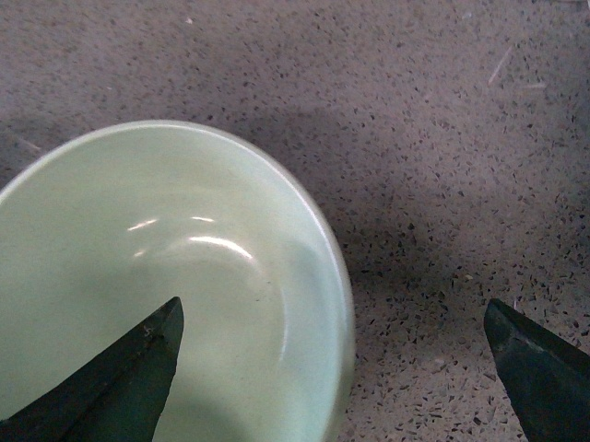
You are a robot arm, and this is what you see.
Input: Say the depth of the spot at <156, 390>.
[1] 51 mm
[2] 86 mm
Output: 2
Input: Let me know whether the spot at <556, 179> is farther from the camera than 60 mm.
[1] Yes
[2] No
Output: 1
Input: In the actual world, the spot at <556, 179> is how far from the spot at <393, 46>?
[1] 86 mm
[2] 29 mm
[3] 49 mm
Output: 1
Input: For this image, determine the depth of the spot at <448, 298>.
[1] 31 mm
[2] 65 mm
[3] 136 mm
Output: 3
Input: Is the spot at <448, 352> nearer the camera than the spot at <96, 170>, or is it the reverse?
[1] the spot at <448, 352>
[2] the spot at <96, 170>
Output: 2
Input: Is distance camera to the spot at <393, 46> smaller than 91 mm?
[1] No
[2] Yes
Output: 1
